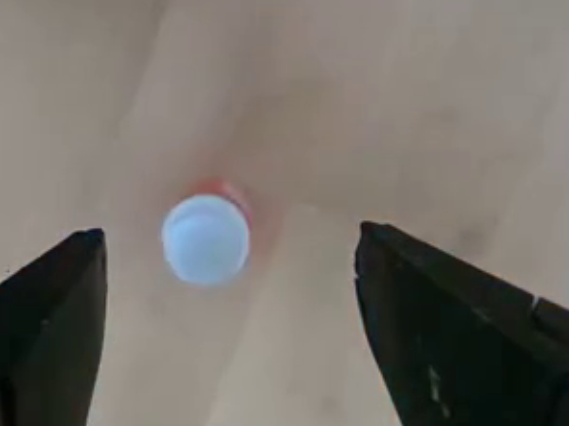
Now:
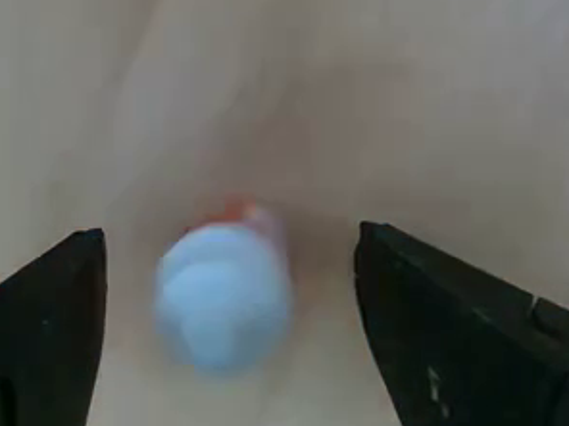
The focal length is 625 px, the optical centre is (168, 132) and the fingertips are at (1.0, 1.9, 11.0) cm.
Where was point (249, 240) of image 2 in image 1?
[225, 205]
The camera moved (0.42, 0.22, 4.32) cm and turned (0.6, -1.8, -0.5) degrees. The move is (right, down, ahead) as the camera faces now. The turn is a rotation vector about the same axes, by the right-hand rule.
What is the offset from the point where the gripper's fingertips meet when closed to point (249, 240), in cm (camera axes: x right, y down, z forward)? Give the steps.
Same point in image 1: (225, 205)
Lens distortion: small
Corrected for the turn = (225, 205) rotated by (-0.6, 1.8, 0.5) degrees = (244, 212)
Parallax in y = 212 - 240 = -28 px
Pixels from centre = 212 - 132 = 80 px
Depth = (focal length * move down - pixels from centre * move ahead) / parallax = (625 * 0.22 - 80 * 4.32) / (-28) = (137.5 - 345.6) / (-28) = -208.1 / (-28) = 7.4 cm
Right of the camera = (x - centre x) * depth / focal length = (249 - 168) * 7.4 / 625 = 1.0 cm
Down from the camera = (y - centre y) * depth / focal length = (240 - 132) * 7.4 / 625 = 1.3 cm
Offset = (right, down, depth) - fingertips = (1.0, 1.3, 7.4) - (1.0, 1.9, 11.0) = (0.0, -0.6, -3.6) cm
Would closing now pinch that exact spot? maybe
